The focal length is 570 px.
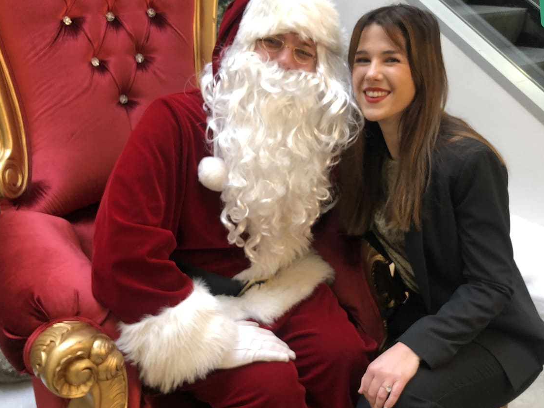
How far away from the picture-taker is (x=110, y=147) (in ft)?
5.22

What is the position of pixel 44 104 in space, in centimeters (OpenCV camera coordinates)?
(-59, -26, 156)

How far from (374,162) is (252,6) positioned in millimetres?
467

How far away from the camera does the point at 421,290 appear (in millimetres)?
1320

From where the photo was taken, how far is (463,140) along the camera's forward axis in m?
1.21

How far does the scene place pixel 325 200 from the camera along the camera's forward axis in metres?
1.46

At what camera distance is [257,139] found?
4.39 feet

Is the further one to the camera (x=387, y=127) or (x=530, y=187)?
(x=530, y=187)

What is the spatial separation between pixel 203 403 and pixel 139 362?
21 centimetres

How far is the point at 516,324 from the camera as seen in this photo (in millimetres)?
1227

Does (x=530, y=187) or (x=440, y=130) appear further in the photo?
(x=530, y=187)

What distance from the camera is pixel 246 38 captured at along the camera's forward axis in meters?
1.37

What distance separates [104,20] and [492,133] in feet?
5.42

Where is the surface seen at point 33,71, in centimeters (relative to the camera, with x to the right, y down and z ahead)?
(-62, -34, 155)

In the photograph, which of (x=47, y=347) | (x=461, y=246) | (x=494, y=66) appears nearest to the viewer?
(x=47, y=347)

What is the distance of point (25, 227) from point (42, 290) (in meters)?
0.29

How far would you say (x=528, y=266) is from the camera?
7.25 feet

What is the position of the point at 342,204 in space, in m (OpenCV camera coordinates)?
(0.18, 0.00, 1.43)

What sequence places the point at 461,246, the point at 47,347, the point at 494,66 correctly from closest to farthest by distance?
the point at 47,347 → the point at 461,246 → the point at 494,66

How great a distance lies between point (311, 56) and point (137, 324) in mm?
740

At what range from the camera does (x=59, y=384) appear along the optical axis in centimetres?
102

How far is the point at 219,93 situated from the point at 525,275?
4.86ft

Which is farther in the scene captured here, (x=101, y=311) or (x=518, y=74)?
(x=518, y=74)
